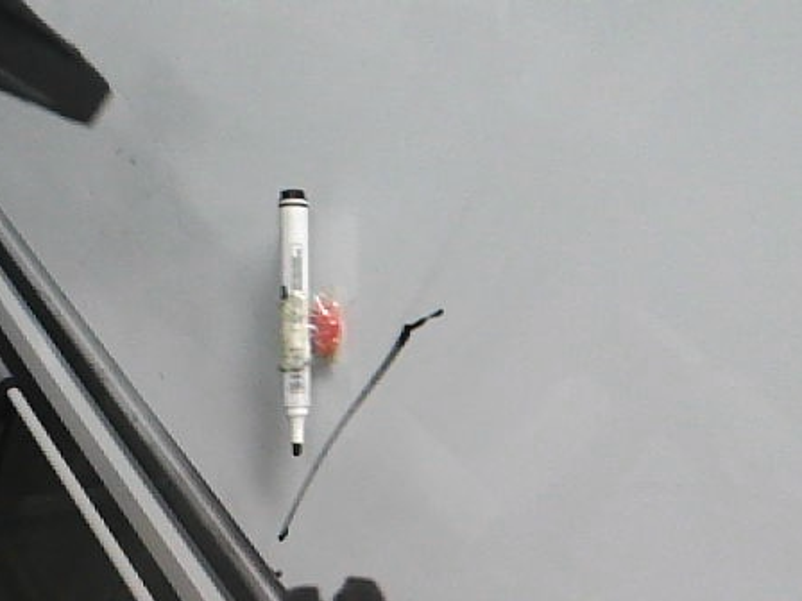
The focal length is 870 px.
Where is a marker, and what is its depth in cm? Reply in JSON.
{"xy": [294, 206], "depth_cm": 44.4}
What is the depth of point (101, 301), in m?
0.60
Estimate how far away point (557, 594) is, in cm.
37.8
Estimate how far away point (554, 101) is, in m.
0.36
